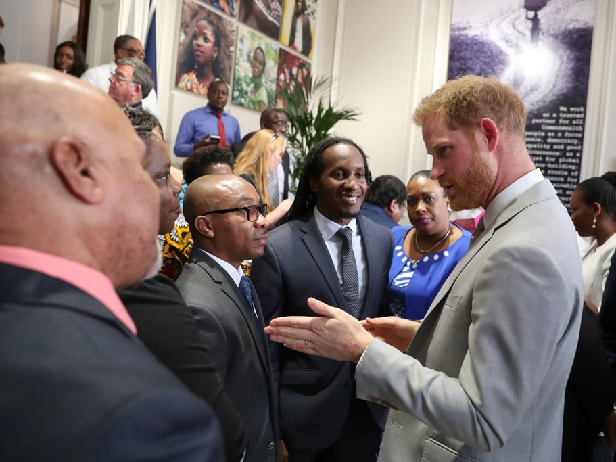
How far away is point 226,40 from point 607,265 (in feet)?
18.7

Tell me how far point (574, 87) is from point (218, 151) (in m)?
6.73

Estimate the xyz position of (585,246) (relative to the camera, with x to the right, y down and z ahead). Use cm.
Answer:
(267, 15, 564)

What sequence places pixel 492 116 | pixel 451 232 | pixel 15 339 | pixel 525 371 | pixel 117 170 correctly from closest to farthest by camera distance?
1. pixel 15 339
2. pixel 117 170
3. pixel 525 371
4. pixel 492 116
5. pixel 451 232

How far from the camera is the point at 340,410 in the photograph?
2.59m

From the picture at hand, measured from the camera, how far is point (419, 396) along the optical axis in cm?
135

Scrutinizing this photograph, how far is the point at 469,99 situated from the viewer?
4.97ft

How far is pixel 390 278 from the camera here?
9.74 ft

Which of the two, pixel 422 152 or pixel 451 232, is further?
pixel 422 152

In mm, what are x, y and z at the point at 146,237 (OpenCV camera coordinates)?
(-214, 9, 767)

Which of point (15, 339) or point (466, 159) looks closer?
point (15, 339)

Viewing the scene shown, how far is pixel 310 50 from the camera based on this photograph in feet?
31.0

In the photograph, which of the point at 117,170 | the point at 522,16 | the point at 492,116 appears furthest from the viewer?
the point at 522,16

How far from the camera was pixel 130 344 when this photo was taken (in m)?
0.67

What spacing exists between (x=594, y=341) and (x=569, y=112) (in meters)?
6.73

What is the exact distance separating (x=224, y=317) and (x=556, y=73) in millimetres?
8031

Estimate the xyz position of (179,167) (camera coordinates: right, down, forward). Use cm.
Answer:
(-155, -77, 698)

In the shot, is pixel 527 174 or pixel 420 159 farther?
pixel 420 159

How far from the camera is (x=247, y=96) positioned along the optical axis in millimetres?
8081

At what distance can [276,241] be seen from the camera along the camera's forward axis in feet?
8.51

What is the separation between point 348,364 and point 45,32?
7319 millimetres

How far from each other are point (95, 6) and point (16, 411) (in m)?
6.84

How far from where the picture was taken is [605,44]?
26.6ft
